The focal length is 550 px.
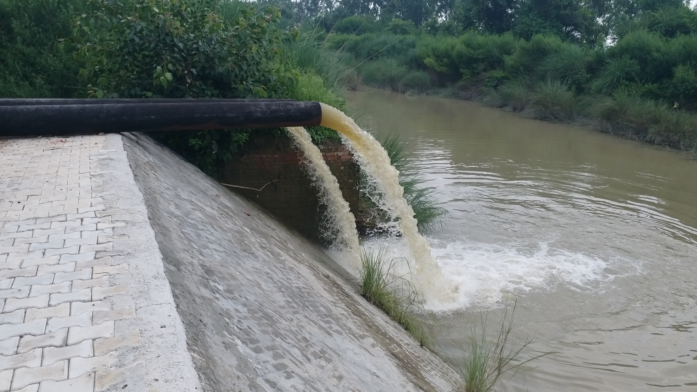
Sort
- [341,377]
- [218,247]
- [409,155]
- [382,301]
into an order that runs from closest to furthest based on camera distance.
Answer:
[341,377]
[218,247]
[382,301]
[409,155]

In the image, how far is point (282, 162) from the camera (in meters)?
6.93

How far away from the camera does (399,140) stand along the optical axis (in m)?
15.1

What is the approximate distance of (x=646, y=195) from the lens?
1115 centimetres

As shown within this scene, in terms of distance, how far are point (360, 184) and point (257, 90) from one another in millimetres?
2115

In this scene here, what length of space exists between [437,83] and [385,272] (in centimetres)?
2845

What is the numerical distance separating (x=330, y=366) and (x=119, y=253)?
1141 millimetres

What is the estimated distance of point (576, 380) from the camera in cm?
489

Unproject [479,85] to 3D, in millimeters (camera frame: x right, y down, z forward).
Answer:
(7122, -5998, 29984)

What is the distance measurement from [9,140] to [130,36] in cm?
181

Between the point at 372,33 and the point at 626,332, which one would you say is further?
the point at 372,33

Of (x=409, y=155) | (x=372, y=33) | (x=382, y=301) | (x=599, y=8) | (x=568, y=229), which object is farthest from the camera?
(x=372, y=33)

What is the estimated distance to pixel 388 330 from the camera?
4293 millimetres

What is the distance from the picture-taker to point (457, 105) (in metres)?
27.6

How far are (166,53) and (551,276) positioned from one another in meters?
5.30

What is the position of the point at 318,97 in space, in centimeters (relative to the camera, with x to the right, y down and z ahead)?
(-42, -137, 770)

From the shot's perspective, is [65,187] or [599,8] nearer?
[65,187]

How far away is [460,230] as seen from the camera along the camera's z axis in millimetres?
8656

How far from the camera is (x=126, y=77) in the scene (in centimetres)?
619

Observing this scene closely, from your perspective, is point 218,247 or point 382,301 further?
point 382,301

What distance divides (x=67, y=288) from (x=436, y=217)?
23.6ft

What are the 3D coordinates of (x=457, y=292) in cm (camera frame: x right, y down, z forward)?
(126, 111, 640)

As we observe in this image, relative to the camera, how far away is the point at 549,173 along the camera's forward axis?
41.9ft
